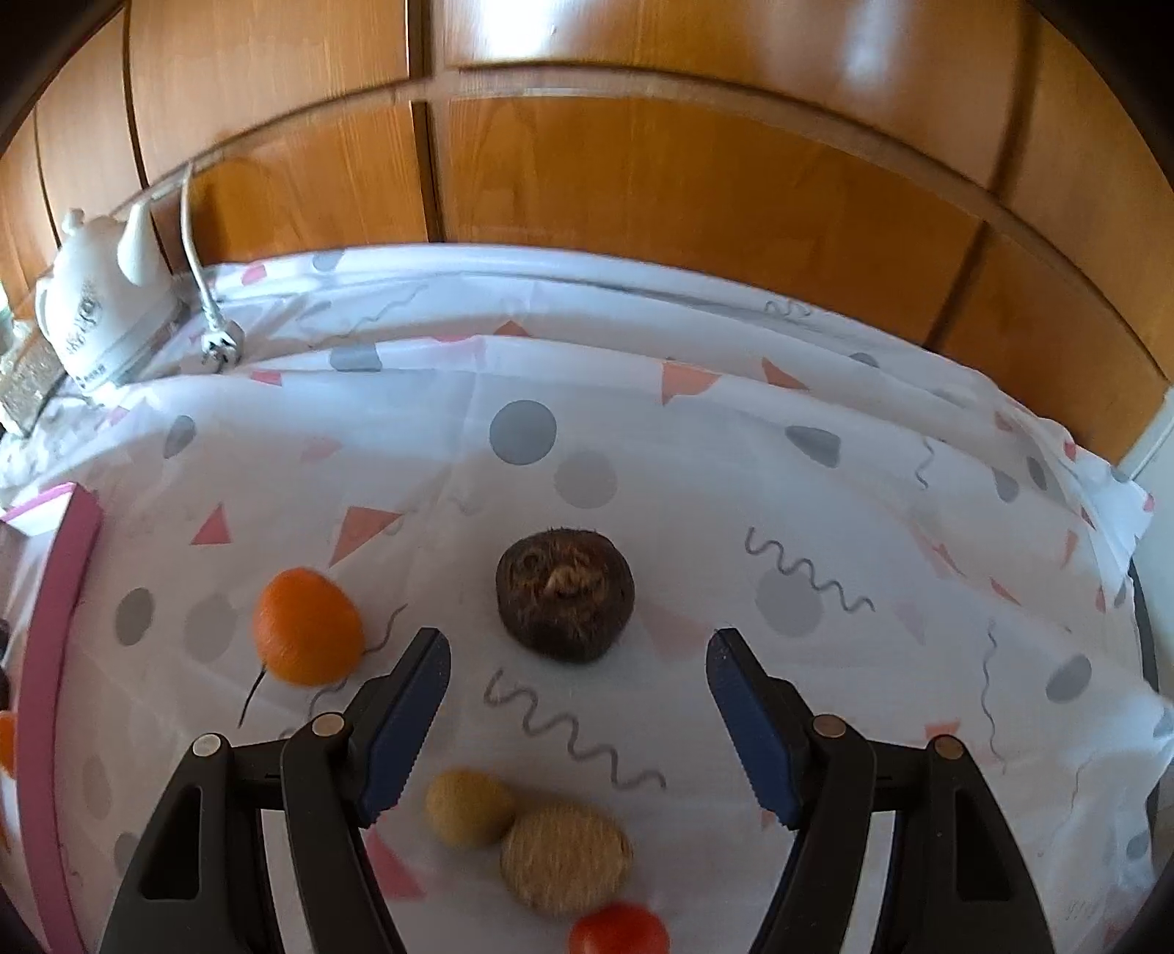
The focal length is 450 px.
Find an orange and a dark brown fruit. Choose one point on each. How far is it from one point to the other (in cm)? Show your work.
Orange: at (307, 626), depth ≈ 11.6 cm
Dark brown fruit: at (563, 596), depth ≈ 13.8 cm
Gap in the image plane ≈ 7.8 cm
Depth gap = 13.8 - 11.6 = 2.2 cm
Straight-line distance = √(gap in the image plane² + depth gap²) = √(7.8² + 2.2²) = 8.1 cm
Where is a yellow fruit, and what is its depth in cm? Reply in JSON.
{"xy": [470, 806], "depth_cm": 10.2}
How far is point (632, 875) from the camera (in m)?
0.106
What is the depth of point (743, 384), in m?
0.183
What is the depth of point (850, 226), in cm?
20.6
